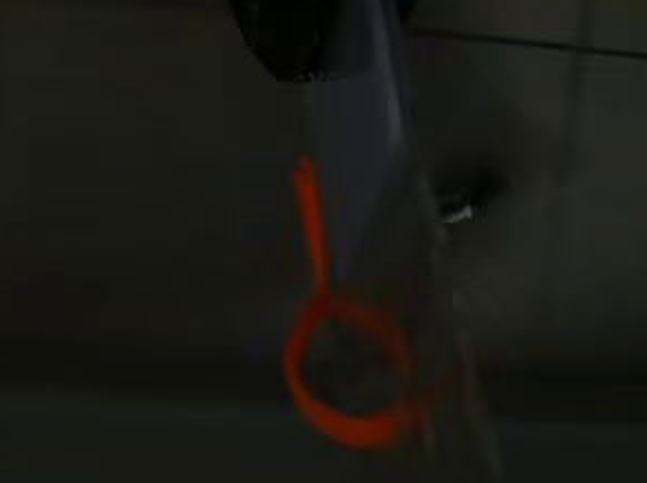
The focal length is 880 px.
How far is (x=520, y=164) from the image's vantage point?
2.420 feet

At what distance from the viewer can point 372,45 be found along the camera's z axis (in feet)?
0.268

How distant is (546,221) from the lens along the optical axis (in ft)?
2.508

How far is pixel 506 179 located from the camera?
74.0cm

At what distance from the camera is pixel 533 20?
0.695 metres

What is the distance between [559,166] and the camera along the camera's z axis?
0.747 metres

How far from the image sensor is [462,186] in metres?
0.733

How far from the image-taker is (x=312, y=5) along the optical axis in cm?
8.3
